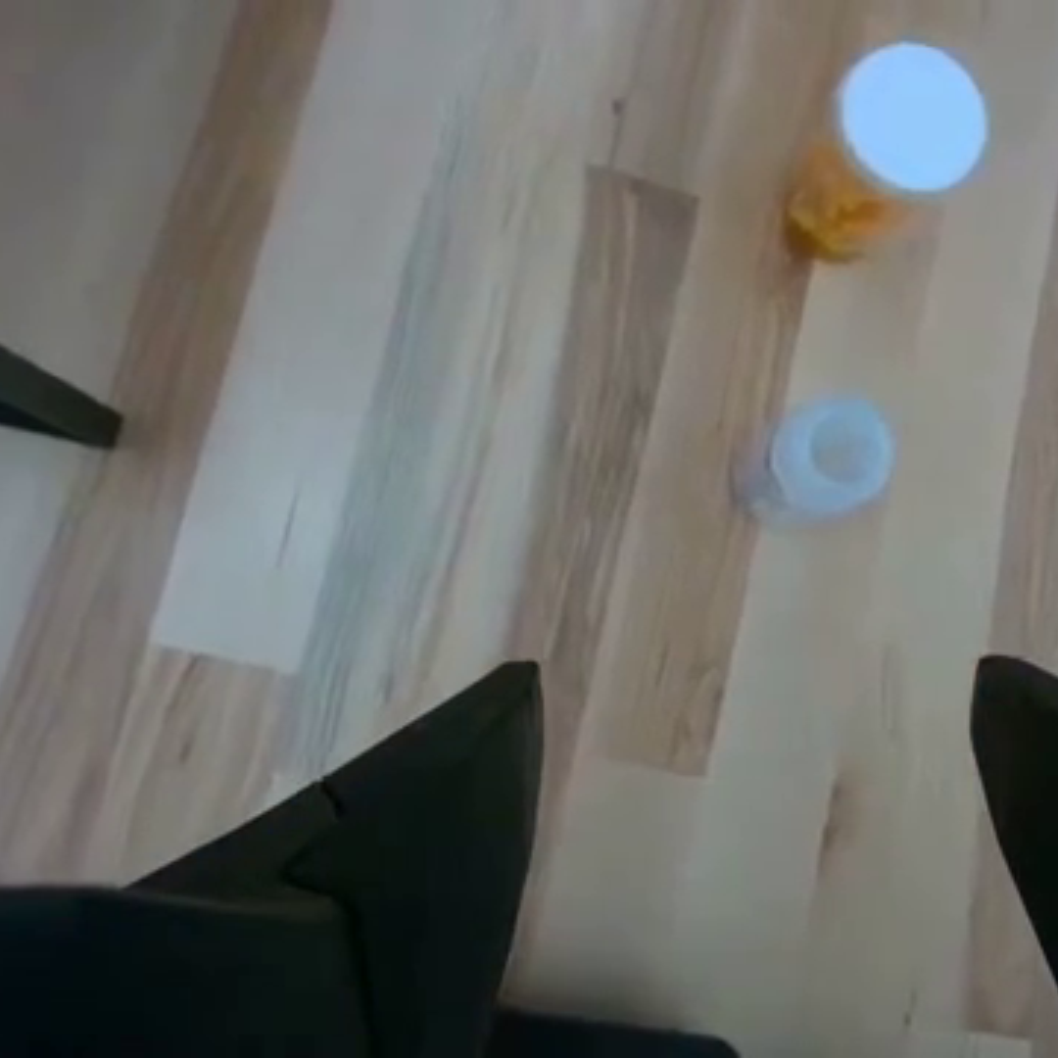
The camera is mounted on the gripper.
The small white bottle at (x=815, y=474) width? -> 3.3 centimetres.
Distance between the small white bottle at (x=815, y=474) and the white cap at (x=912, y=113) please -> 10.9 centimetres.
